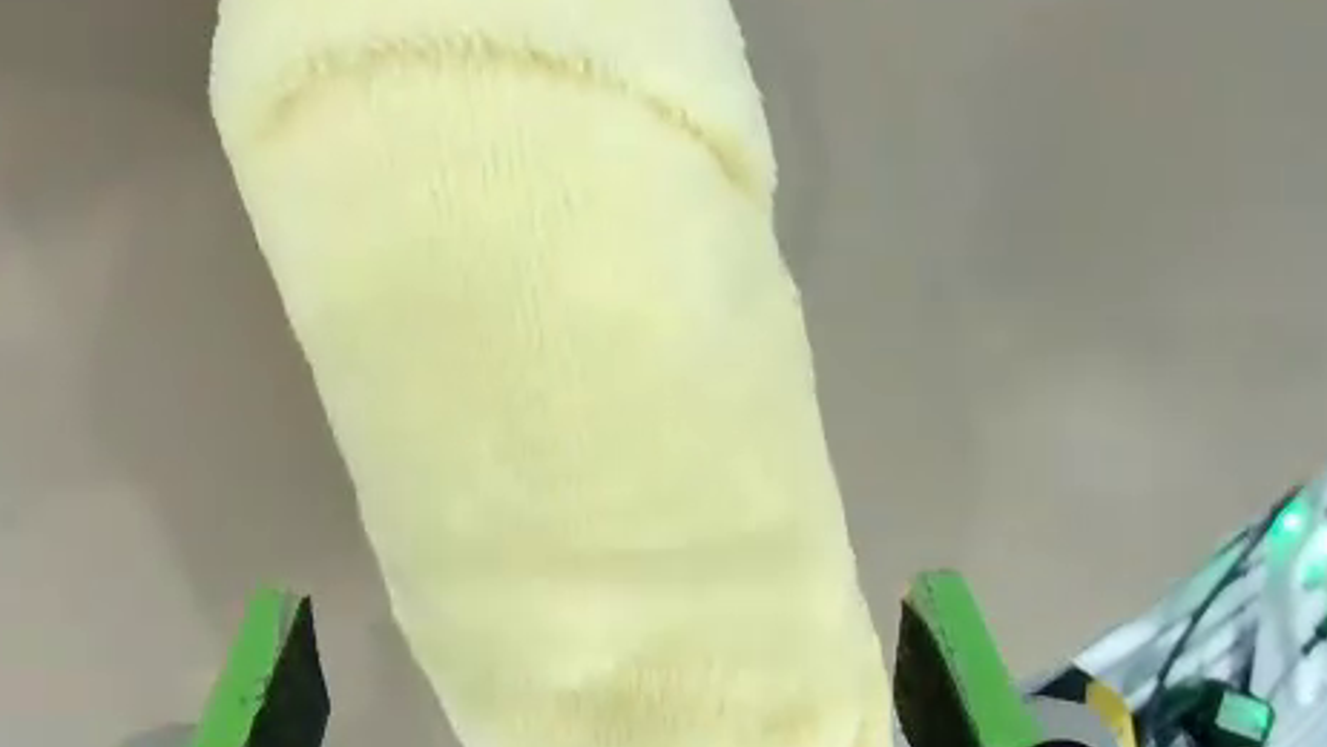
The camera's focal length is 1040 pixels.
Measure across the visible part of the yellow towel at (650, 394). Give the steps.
Physical size ≈ 7.3 cm
Edges: (356, 493), (809, 342)
Size in pixels = √((809 − 356)² + (493 − 342)²) = 478 px
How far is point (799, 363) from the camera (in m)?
0.154
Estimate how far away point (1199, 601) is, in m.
0.524
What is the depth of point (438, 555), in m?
0.155
